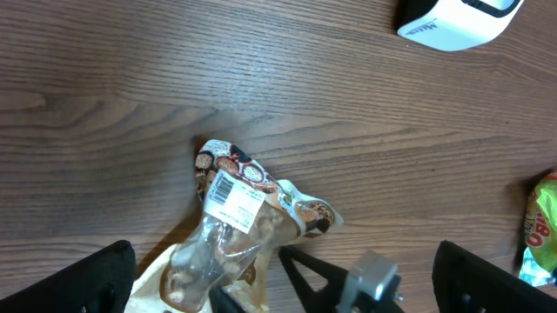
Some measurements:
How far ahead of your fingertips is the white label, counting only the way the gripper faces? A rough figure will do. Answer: 129 mm
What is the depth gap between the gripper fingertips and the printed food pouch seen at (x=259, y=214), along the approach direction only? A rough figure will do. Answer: 132 mm
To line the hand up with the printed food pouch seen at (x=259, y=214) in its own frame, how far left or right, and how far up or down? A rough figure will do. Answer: 18 mm left, then 83 mm down
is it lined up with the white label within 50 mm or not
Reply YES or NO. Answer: NO
